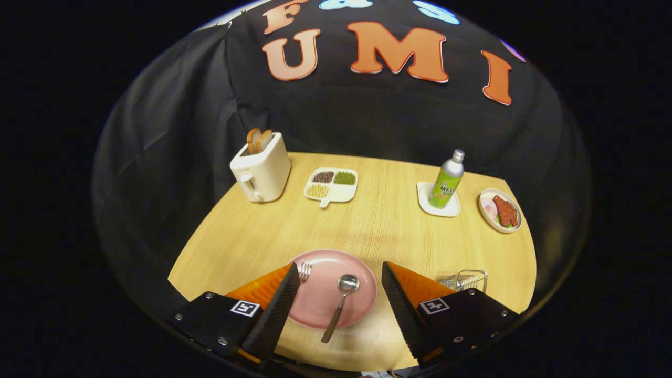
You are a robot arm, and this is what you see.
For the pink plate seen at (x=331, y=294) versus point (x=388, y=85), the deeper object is point (x=388, y=85).
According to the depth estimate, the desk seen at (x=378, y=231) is 16.5 inches from the camera.
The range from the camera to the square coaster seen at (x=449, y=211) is 17.3 inches.
